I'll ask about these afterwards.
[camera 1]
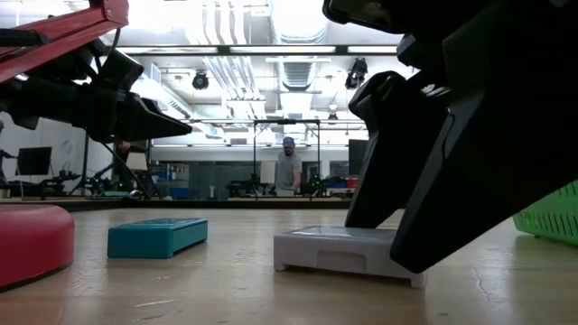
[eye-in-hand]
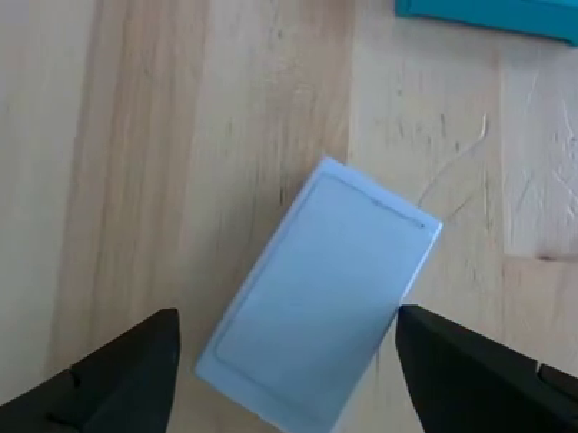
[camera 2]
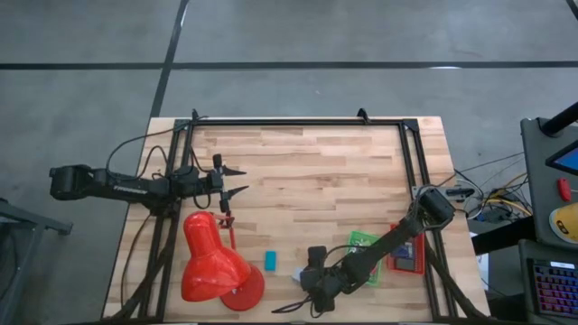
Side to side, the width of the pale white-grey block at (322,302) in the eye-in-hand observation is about 34 mm.
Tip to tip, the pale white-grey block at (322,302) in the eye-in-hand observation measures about 62 mm.
